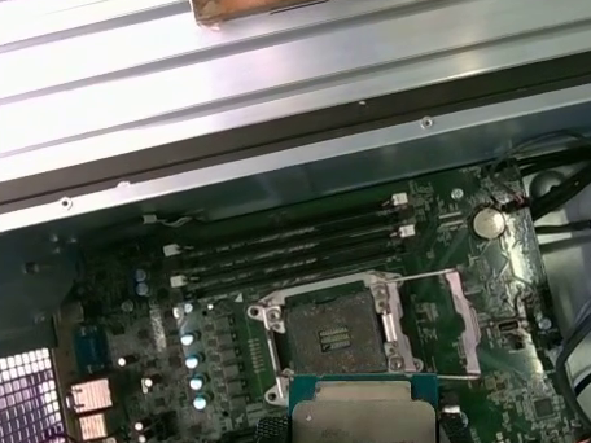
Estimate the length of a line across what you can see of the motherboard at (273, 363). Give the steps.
Physical size ≈ 30.2 cm
Edges: (70, 392), (554, 325)
Apparent size = √((554 - 70)² + (392 - 325)²) = 489 px
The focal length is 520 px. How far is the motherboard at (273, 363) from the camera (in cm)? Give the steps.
Depth = focal length · physical size / apparent size = 520 · 30.2 / 489 = 32.1 cm
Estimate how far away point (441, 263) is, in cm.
33.5
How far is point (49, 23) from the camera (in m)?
0.369
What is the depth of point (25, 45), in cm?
36.8
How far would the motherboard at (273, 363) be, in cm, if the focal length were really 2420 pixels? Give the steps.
Depth = focal length · physical size / apparent size = 2420 · 30.2 / 489 = 149.5 cm
